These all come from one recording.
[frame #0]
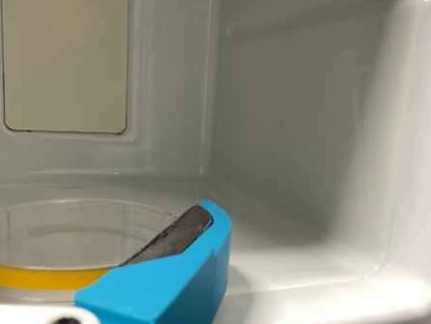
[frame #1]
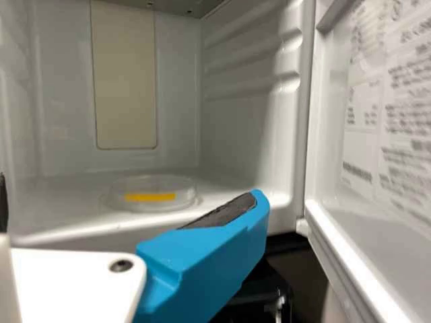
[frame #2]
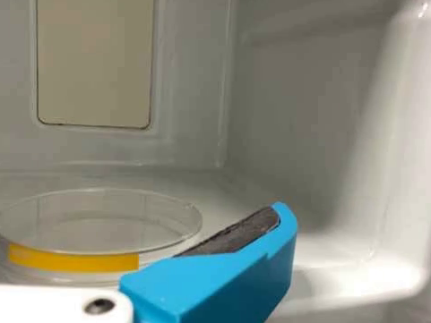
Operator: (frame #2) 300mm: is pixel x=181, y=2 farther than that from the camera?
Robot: yep
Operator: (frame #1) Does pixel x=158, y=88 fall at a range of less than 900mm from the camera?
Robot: yep
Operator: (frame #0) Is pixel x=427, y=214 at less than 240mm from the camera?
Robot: yep
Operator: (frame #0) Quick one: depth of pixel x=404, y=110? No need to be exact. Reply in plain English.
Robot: Looks like 180mm.
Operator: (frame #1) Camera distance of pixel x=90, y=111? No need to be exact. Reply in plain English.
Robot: About 464mm.
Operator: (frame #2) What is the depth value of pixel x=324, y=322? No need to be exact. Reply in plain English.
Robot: It's 143mm away.
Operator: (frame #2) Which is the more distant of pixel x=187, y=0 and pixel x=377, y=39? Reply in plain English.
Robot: The farther one is pixel x=187, y=0.
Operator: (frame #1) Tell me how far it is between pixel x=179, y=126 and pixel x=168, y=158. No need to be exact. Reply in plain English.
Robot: Estimated: 60mm.
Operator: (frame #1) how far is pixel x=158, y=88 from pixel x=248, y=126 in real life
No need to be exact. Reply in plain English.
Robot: Estimated: 193mm.
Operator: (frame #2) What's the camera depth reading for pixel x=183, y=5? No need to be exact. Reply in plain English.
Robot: 366mm from the camera.
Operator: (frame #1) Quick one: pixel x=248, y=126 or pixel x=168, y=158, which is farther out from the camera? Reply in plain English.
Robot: Pixel x=168, y=158 is the more distant one.
